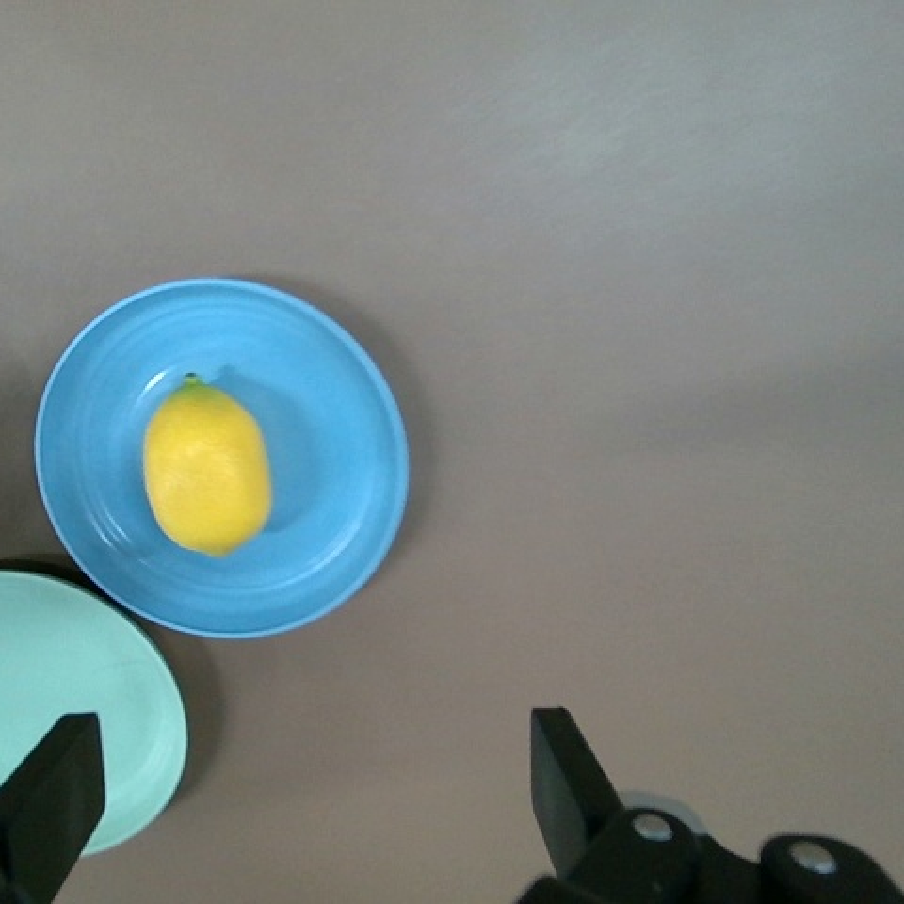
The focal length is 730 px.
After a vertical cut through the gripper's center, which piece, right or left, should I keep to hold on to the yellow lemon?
left
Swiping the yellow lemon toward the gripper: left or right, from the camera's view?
right
